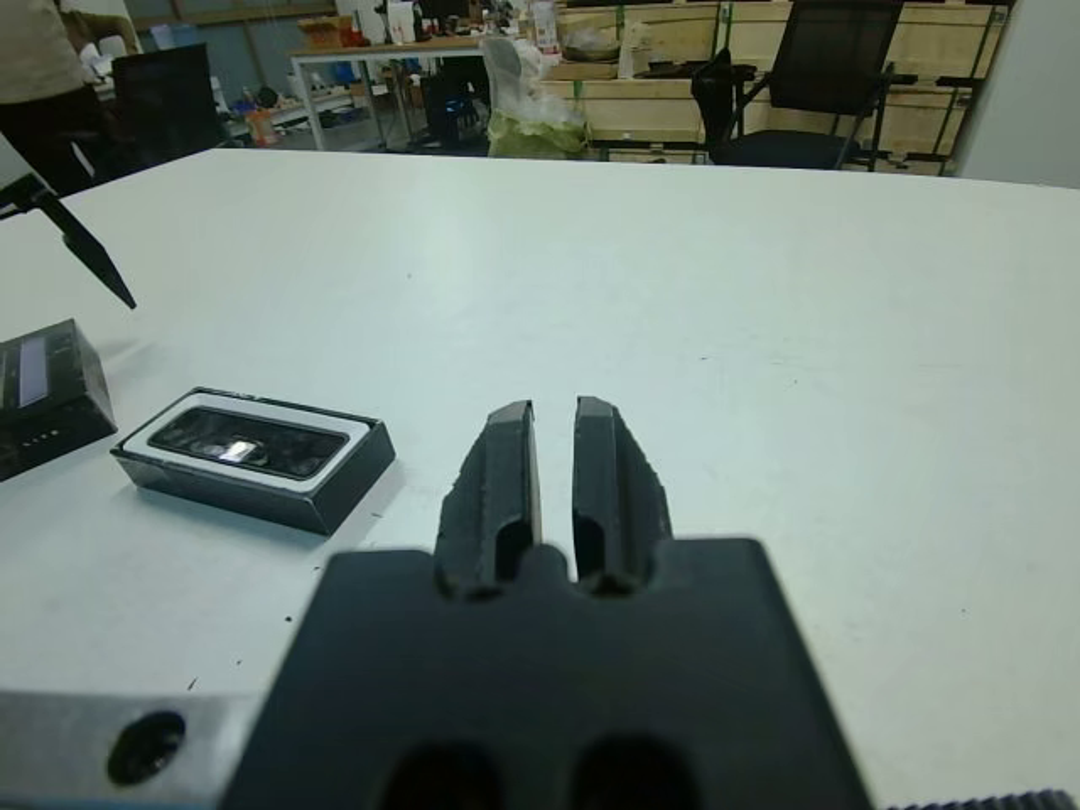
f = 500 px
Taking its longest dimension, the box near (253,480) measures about 10.8 centimetres.
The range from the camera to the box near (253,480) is 19.2 centimetres.
